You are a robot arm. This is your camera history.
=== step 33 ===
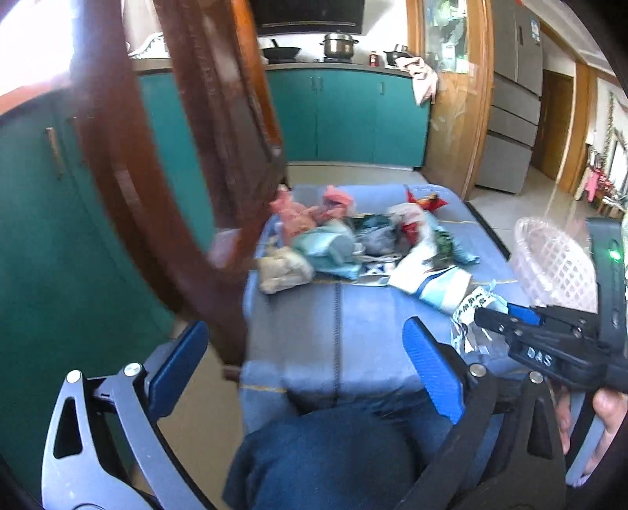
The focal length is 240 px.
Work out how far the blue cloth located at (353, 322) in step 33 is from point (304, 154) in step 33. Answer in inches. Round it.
about 64 inches
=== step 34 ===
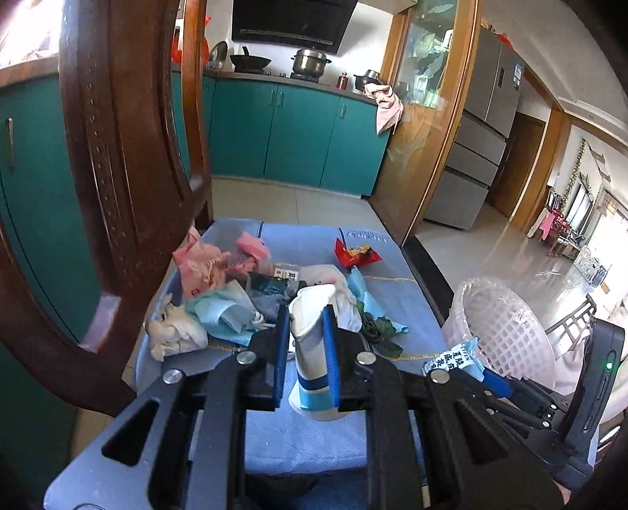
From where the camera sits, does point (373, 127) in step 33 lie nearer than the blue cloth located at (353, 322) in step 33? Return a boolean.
false
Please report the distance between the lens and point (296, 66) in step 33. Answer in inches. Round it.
about 49 inches
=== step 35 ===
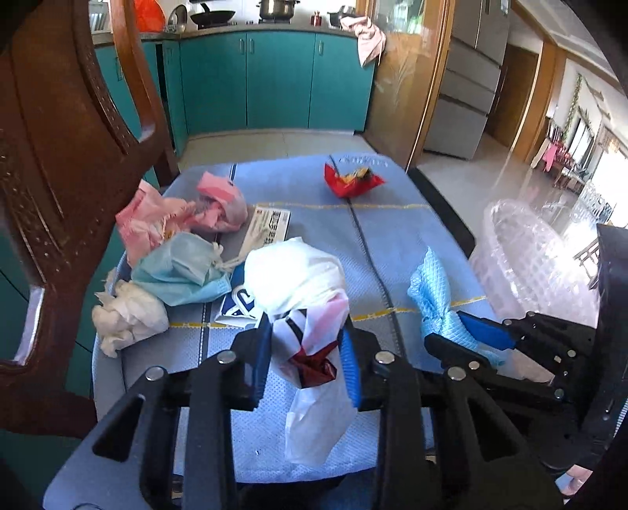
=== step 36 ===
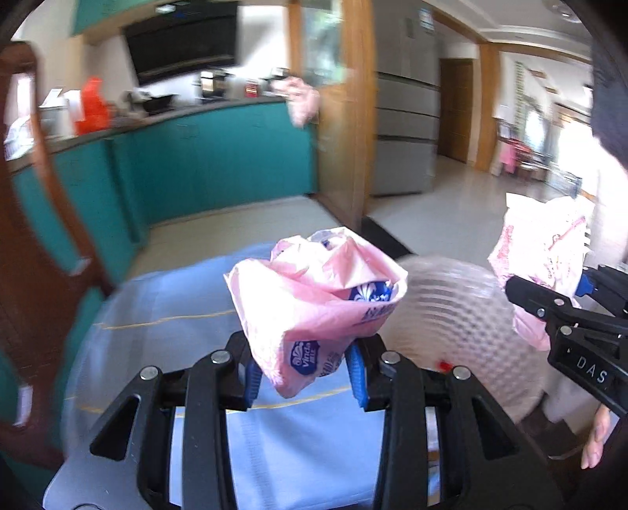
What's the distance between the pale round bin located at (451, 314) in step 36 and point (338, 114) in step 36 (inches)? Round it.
about 49 inches
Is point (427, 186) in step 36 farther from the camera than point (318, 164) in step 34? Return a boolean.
true
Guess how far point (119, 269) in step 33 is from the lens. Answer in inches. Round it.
about 17 inches
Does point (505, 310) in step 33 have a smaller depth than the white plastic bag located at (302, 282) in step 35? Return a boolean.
false
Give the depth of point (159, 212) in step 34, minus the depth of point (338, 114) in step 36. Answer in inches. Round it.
-38 inches
